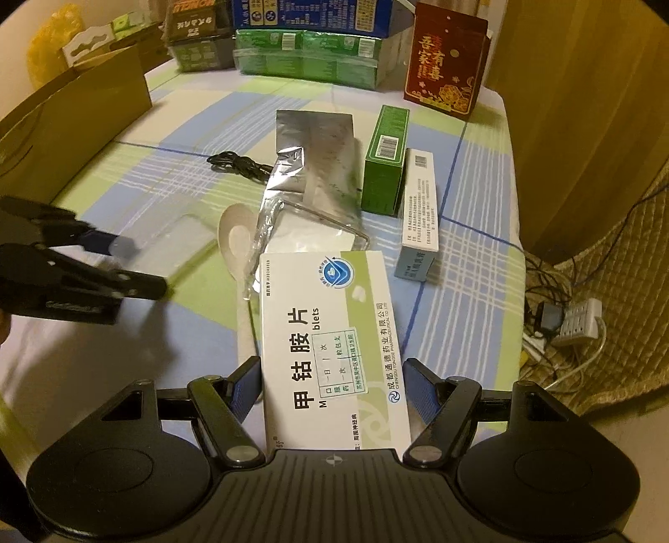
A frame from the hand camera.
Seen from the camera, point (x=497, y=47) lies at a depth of 409 mm.
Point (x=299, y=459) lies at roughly 57 mm from the camera.
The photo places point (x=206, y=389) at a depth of 88 mm.
